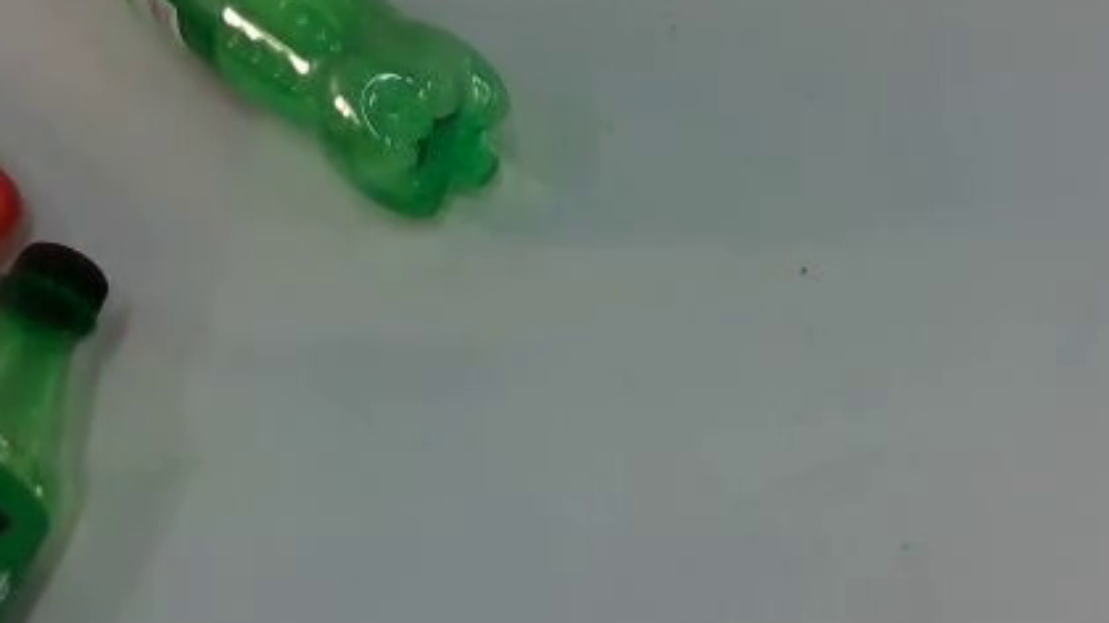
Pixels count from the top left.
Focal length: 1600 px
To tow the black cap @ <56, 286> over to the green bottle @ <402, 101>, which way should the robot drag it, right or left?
right
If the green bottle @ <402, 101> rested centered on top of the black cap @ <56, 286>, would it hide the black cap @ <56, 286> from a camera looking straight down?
yes
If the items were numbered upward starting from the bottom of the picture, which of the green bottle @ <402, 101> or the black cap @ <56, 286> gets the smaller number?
the black cap
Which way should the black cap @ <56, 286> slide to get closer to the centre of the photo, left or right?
right
